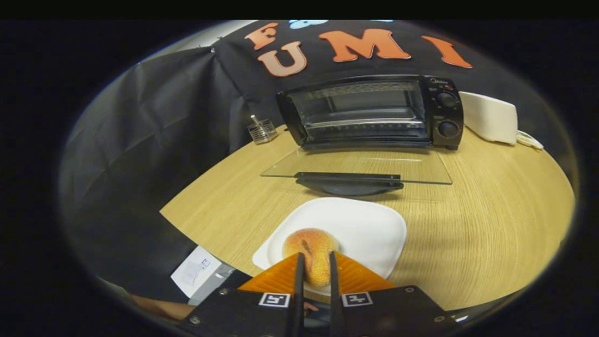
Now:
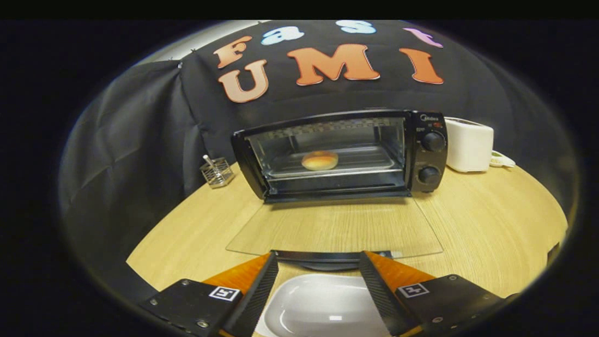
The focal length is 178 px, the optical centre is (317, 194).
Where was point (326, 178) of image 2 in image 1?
[357, 126]
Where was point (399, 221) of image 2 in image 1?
[419, 165]
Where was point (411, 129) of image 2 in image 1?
[425, 89]
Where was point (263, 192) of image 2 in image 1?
[301, 139]
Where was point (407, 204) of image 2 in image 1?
[430, 154]
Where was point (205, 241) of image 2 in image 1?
[245, 181]
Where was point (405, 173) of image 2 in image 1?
[426, 126]
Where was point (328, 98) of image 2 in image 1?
[363, 71]
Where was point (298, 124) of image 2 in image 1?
[331, 85]
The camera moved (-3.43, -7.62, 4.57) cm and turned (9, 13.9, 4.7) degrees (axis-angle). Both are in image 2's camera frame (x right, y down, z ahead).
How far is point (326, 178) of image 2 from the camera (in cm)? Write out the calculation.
In image 1: (357, 126)
Lens distortion: too large to triangulate
Depth ≈ 34.1 cm
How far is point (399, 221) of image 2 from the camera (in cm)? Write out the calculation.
In image 1: (419, 165)
Lens distortion: too large to triangulate
Depth ≈ 28.9 cm
